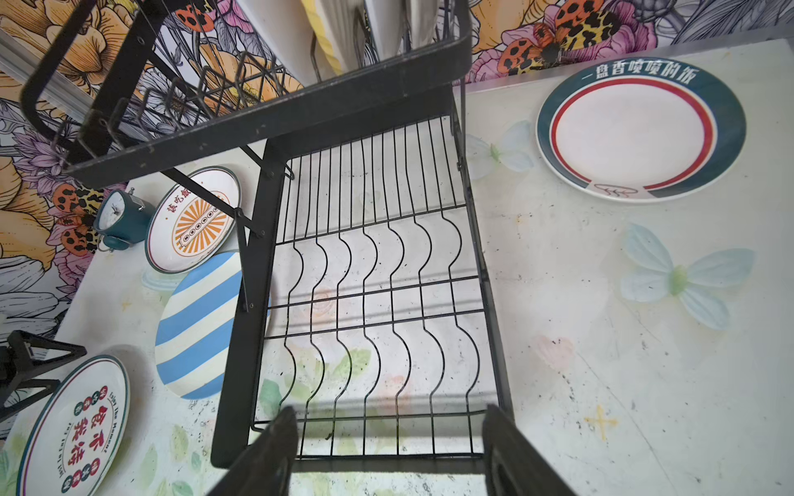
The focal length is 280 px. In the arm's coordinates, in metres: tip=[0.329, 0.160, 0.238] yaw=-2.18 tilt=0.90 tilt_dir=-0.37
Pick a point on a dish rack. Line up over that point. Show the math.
Dish rack: at (370, 345)
Going straight down, the gripper lands at: (447, 397)
Gap right in the image ≈ -0.085 m
Gap up in the image ≈ 0.052 m
Image right, in the arm's axes = (cos(yaw), sin(yaw)) = (cos(-2.18), sin(-2.18)) = (-0.572, -0.820)
Image up, in the arm's axes = (-sin(yaw), cos(yaw)) = (0.820, -0.572)
Move = gap right × image right + gap up × image up = -0.085 × (-0.572, -0.820) + 0.052 × (0.820, -0.572) = (0.091, 0.040) m
Goal = tip + move = (0.329, 0.160) + (0.091, 0.040) = (0.420, 0.200) m
Distance to move = √(0.091² + 0.040²) = 0.099 m
Lined up before moving (within 0.02 m)? 0.099 ≥ 0.02, so no
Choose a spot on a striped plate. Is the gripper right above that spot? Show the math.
Striped plate: at (194, 331)
Going straight down, the gripper lands at: (447, 397)
Gap right in the image ≈ -0.368 m
Gap up in the image ≈ 0.083 m
Image right, in the arm's axes = (cos(yaw), sin(yaw)) = (cos(-2.18), sin(-2.18)) = (-0.572, -0.820)
Image up, in the arm's axes = (-sin(yaw), cos(yaw)) = (0.820, -0.572)
Move = gap right × image right + gap up × image up = -0.368 × (-0.572, -0.820) + 0.083 × (0.820, -0.572) = (0.279, 0.254) m
Goal = tip + move = (0.329, 0.160) + (0.279, 0.254) = (0.608, 0.414) m
Distance to move = √(0.279² + 0.254²) = 0.377 m
Lined up (within 0.02 m)? 0.377 ≥ 0.02, so no
